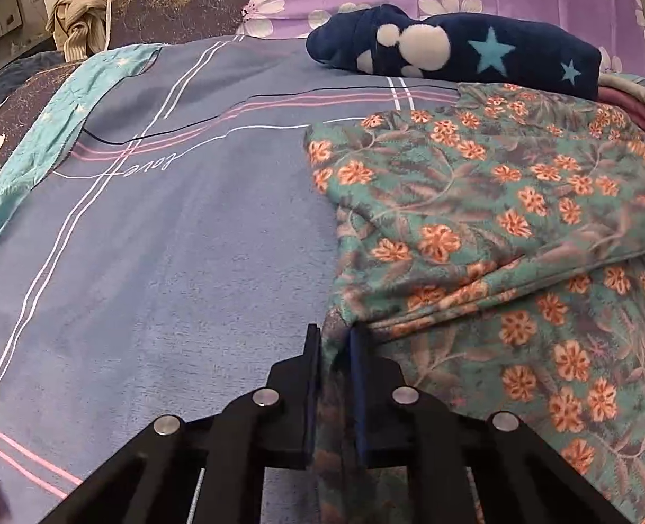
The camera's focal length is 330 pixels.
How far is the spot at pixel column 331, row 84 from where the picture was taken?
31.8 centimetres
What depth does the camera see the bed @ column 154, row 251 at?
19.1 centimetres
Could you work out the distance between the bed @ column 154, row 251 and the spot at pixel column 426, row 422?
18.6 centimetres
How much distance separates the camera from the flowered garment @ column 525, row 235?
13.9 centimetres
